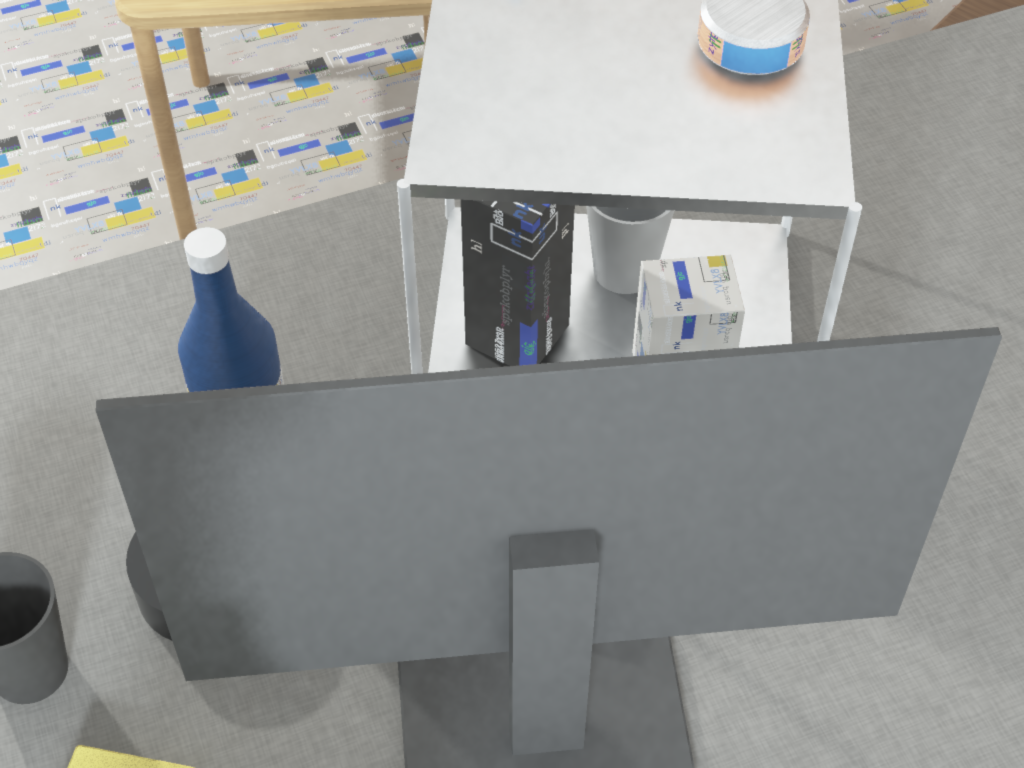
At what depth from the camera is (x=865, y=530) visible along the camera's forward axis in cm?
107.8

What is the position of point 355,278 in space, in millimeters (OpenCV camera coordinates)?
(-150, -101, 1547)

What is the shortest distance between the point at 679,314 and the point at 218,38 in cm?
157.9

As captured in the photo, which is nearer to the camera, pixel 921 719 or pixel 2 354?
pixel 921 719

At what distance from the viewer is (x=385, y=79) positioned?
8.621 ft

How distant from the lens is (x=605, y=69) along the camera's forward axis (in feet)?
4.135

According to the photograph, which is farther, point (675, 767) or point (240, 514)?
point (675, 767)

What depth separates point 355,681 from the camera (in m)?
1.282

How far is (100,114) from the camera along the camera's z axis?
2.575m

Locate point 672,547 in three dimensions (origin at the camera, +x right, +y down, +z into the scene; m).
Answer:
(0.107, 0.109, 1.069)

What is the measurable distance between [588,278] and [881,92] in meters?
0.424

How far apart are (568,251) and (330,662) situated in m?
0.445

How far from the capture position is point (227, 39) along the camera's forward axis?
268.8cm

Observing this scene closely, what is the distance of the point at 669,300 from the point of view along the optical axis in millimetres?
1348

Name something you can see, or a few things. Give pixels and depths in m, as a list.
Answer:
- can (753, 34): 1.233 m

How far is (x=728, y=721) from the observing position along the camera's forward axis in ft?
4.138

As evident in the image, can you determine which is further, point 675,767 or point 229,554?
point 675,767

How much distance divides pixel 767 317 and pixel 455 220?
0.319 m
